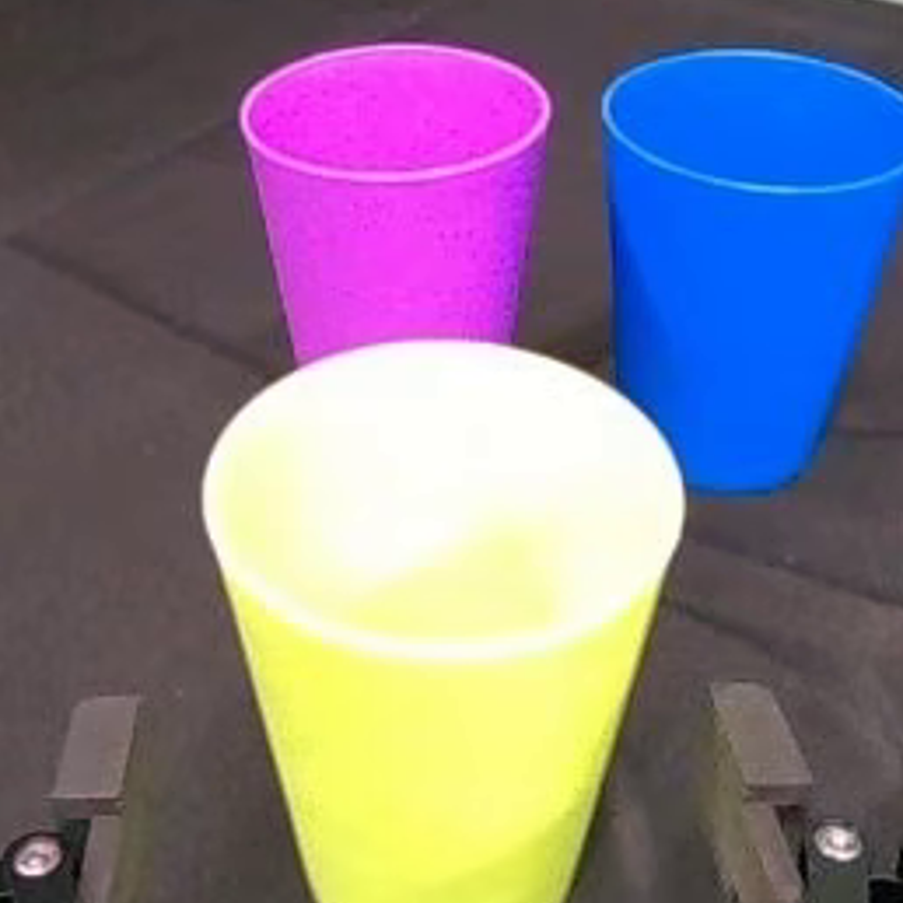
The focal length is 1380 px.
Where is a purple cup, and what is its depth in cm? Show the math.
Location: (400, 190)
Edges: (262, 212), (541, 182)
Span in the image = √((541 − 262)² + (212 − 182)²) = 281 px
Physical span ≈ 5.6 cm
Depth = focal length × physical span ÷ span in the image = 1380 × 5.6 ÷ 281 = 27.5 cm
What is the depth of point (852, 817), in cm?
23.3
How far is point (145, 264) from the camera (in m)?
0.393
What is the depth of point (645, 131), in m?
0.298
